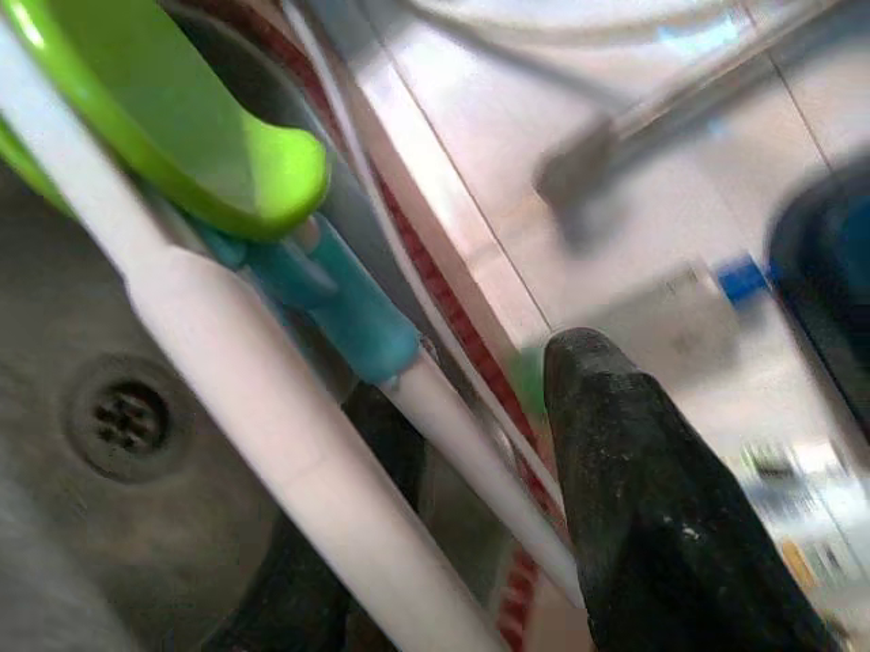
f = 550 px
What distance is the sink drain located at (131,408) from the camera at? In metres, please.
0.357 m.
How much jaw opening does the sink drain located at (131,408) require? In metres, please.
0.075 m.
